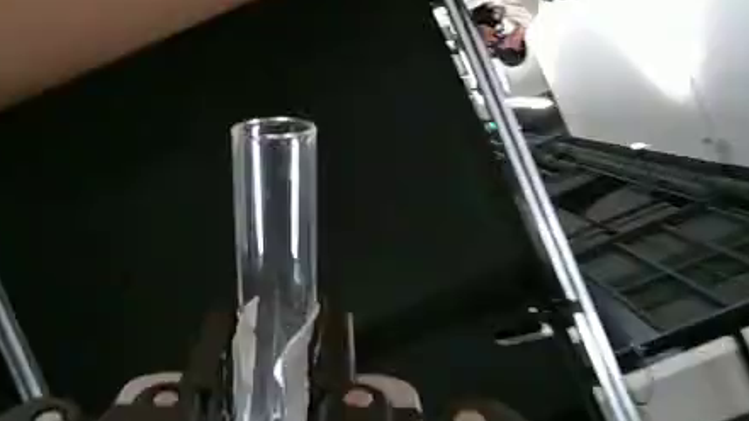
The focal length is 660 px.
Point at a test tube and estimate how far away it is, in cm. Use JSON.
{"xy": [274, 151], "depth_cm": 13.5}
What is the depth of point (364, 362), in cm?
142.5
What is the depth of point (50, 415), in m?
0.10
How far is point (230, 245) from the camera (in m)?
1.42
